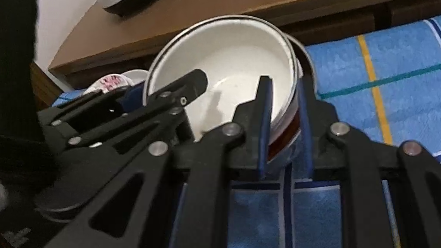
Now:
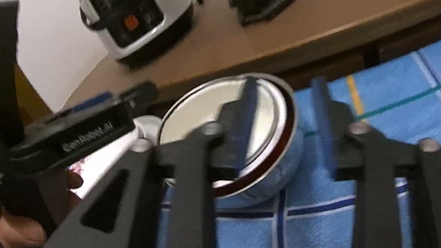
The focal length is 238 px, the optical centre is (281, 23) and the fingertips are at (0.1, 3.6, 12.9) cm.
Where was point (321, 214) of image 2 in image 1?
[330, 188]
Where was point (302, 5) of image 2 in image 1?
out of view
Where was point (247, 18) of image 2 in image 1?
out of view
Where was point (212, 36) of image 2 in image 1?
out of view
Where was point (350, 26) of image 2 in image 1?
out of view
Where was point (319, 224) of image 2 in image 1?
[329, 199]
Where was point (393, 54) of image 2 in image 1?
[405, 18]
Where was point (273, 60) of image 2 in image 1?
[278, 12]
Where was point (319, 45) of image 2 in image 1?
[328, 1]
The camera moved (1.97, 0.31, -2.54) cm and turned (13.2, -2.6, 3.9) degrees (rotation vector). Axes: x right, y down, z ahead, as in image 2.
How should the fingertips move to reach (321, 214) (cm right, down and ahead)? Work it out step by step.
Same point in image 1: (330, 188)
Lens distortion: too large to triangulate
Depth by eye ≈ 12.9 cm
Right of the camera ≈ 2.9 cm
Down from the camera ≈ 13.8 cm
Offset = (right, down, depth) - fingertips = (2.9, 13.8, 12.9) - (0.1, 3.6, 12.9) = (2.8, 10.2, 0.0) cm
Between the fingers? no
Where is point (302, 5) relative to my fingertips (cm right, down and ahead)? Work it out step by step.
Same point in image 1: out of view, so can't triangulate
Depth by eye ≈ 33.2 cm
Right of the camera = (x - centre x) * depth / focal length = (302 - 281) * 33.2 / 238 = 2.9 cm
Down from the camera = (y - centre y) * depth / focal length = (5 - 23) * 33.2 / 238 = -2.5 cm
Offset = (right, down, depth) - fingertips = (2.9, -2.5, 33.2) - (0.1, 3.6, 12.9) = (2.8, -6.1, 20.3) cm
Between the fingers? no
